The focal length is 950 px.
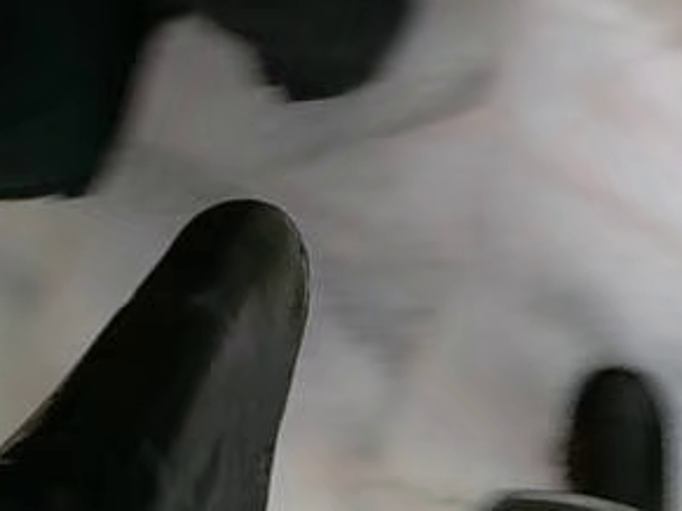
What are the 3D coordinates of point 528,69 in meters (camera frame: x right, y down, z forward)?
(0.125, -0.124, 0.607)

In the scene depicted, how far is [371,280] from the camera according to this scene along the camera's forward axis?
63.0 centimetres

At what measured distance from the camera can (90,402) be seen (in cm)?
6.6

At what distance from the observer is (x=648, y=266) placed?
589mm

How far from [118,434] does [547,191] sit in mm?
563

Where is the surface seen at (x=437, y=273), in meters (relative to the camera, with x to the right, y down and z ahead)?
(0.064, 0.010, 0.620)

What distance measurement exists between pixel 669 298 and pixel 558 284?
0.07 metres

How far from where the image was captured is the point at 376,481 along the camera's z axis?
628mm

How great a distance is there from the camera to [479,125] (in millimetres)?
614

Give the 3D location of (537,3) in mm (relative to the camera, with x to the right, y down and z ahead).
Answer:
(131, -168, 605)

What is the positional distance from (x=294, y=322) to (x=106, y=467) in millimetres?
38

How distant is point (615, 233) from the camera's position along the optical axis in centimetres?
59.3

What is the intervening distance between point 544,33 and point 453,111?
0.08 m

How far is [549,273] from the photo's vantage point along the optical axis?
0.60 meters

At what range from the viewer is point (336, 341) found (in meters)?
0.64

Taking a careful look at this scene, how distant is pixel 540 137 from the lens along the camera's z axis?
23.80 inches

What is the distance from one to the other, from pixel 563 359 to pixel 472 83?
19.0 cm
